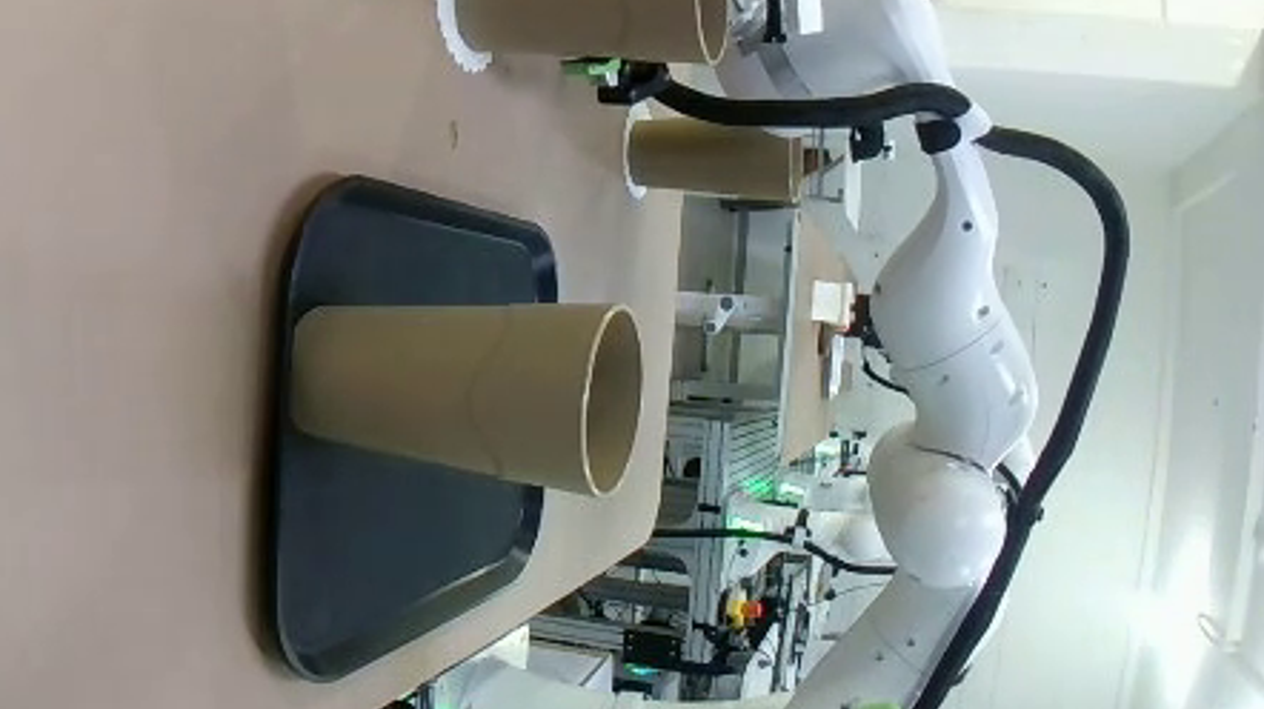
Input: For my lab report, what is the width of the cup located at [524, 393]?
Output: 71 millimeters
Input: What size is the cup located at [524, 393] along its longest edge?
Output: 167 millimeters
